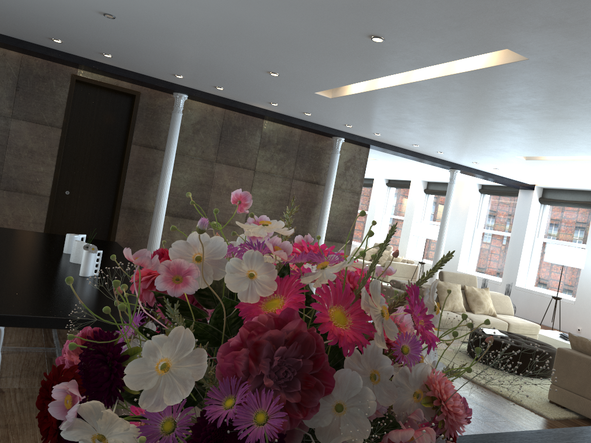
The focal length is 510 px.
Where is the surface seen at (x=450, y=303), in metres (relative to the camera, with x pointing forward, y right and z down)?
(7.67, 2.32, 1.22)

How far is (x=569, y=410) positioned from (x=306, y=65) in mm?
4373

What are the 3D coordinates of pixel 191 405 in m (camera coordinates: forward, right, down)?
(0.61, -0.12, 0.22)

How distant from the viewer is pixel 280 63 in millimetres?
5545

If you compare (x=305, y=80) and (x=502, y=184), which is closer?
(x=305, y=80)

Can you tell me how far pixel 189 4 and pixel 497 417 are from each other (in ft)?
14.5

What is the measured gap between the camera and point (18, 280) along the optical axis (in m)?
3.14

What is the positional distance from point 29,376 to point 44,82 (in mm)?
5070

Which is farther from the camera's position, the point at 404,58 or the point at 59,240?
the point at 59,240

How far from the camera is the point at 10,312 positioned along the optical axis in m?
2.47

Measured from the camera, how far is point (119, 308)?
0.49 meters

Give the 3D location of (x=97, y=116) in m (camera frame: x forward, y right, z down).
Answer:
(7.80, -3.02, -1.60)

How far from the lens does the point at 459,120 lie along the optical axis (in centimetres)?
663

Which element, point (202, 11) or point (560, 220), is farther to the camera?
point (560, 220)

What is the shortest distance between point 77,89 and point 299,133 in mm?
3687

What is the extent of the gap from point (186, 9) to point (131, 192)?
410 cm

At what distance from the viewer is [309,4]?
12.5 ft

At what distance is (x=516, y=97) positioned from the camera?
518 centimetres

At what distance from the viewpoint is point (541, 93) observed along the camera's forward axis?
16.2 feet

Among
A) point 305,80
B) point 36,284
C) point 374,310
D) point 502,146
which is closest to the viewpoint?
point 374,310

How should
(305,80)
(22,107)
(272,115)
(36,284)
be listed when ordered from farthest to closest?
1. (272,115)
2. (22,107)
3. (305,80)
4. (36,284)

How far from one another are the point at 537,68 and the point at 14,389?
461cm

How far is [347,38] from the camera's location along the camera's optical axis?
14.4 ft
